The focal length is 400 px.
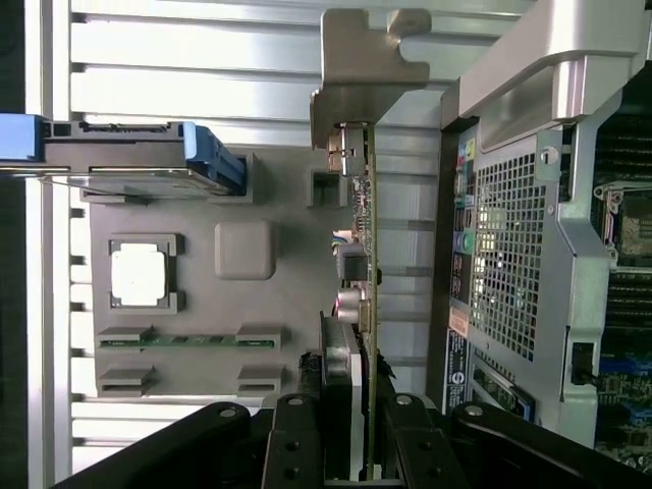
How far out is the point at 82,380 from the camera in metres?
0.342

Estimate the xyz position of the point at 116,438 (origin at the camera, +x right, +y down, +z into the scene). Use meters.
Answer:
(-0.183, 0.166, 0.348)

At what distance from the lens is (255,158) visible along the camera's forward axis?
0.989 ft

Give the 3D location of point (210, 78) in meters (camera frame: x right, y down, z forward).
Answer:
(-0.095, -0.142, 0.332)

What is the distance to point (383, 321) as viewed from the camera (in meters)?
0.348

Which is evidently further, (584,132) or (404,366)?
(404,366)

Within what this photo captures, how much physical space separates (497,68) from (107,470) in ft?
0.827

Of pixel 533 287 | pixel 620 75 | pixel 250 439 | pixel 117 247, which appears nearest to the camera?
pixel 250 439

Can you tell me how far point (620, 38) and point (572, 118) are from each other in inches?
1.41

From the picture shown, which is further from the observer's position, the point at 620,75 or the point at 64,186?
the point at 64,186

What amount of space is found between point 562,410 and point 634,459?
24.9 centimetres

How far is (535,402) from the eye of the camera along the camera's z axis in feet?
0.663

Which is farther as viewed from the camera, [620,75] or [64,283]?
[64,283]

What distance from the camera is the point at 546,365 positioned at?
7.61 inches

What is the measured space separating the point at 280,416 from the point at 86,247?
1.007ft

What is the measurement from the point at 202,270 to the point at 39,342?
0.154 m

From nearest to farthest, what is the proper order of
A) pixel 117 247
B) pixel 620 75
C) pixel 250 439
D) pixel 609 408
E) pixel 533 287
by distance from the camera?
pixel 250 439 < pixel 620 75 < pixel 533 287 < pixel 117 247 < pixel 609 408

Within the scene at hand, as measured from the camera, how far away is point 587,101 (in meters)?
0.177

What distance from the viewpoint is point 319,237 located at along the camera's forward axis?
336mm

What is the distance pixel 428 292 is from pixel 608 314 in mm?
149

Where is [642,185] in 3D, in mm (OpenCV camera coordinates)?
(260, -52, 325)

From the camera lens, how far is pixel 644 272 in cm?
33.0

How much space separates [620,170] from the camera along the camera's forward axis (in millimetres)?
324
